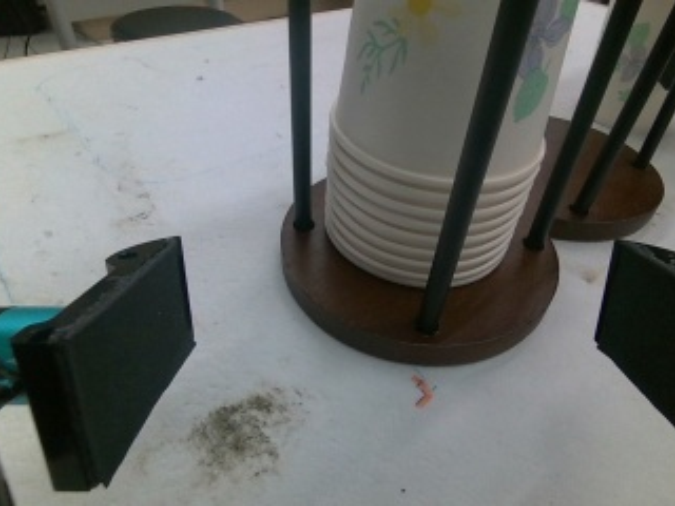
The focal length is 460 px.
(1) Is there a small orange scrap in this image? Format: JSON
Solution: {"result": true}
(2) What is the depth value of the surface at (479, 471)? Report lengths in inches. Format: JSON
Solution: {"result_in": 5}
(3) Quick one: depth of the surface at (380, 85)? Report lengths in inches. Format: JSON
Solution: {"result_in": 5}
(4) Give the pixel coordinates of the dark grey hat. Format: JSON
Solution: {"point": null}
